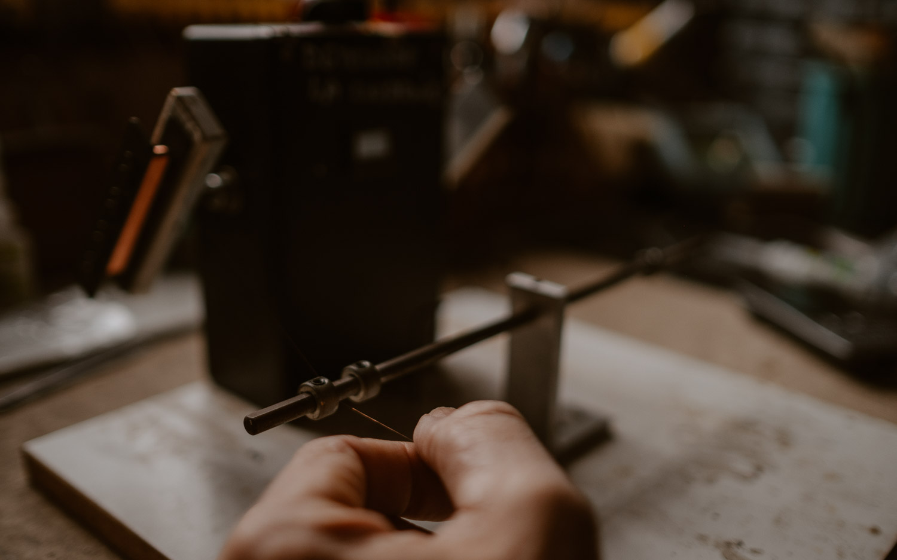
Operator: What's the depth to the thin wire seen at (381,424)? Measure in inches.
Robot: 11.6in
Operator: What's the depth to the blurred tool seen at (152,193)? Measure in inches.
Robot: 14.8in
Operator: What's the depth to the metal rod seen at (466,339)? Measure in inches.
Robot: 14.6in
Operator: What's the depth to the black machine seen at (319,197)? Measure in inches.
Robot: 17.6in
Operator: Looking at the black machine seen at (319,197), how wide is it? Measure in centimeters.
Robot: 13.7cm
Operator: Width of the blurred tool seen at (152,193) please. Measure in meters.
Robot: 0.041m
